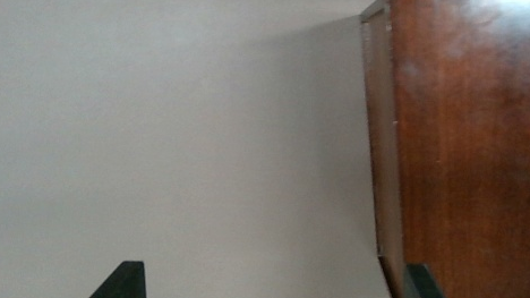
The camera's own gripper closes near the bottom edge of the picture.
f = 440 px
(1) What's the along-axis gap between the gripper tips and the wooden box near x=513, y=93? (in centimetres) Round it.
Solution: About 22 centimetres, forward only.
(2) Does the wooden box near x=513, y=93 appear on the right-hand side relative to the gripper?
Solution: Yes
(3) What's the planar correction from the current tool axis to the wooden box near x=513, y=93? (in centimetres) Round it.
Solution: It's 20 centimetres to the right and 7 centimetres up in the gripper's frame.
